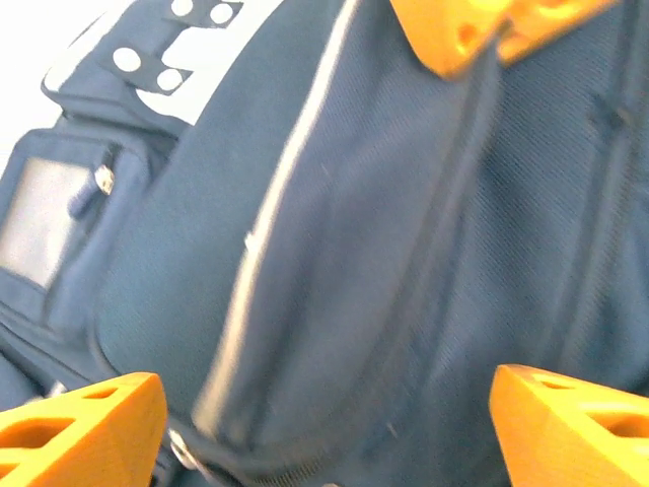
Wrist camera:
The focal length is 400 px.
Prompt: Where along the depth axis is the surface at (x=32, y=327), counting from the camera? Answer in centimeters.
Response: 20.6 cm

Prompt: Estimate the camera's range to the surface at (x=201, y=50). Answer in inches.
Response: 9.3 in

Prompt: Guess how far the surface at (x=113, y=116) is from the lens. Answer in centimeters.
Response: 24.2 cm

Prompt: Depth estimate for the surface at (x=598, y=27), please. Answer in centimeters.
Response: 10.3 cm

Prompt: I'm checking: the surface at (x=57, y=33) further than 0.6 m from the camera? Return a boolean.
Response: false

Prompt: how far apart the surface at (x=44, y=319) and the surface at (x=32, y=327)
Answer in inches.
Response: 0.3 in

